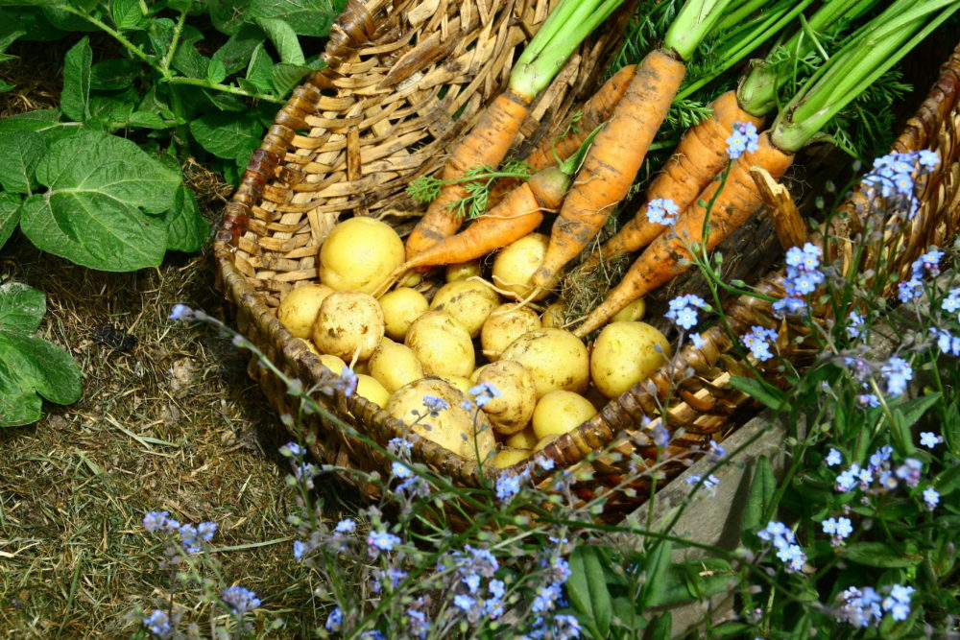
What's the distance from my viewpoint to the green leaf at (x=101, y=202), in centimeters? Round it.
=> About 90 centimeters.
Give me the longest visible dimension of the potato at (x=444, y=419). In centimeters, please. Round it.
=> About 7 centimeters.
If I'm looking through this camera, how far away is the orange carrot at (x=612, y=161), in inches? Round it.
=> About 36 inches.
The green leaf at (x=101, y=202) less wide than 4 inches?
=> Yep.
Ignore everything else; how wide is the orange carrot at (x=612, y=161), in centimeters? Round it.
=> About 3 centimeters.
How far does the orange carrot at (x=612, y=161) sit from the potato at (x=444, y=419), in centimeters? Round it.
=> About 22 centimeters.
